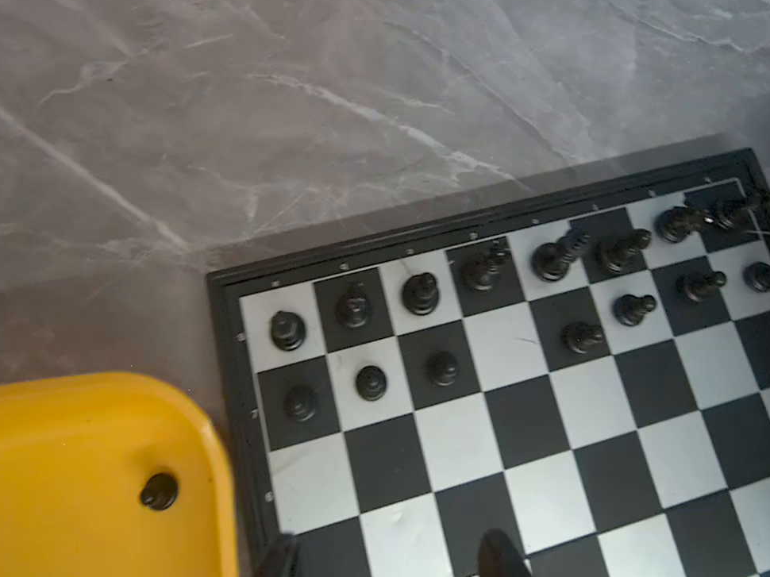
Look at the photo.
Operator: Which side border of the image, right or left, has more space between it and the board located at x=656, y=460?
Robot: left
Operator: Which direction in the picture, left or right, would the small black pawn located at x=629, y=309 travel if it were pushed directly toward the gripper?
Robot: left
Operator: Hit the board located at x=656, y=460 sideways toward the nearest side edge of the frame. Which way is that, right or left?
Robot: right
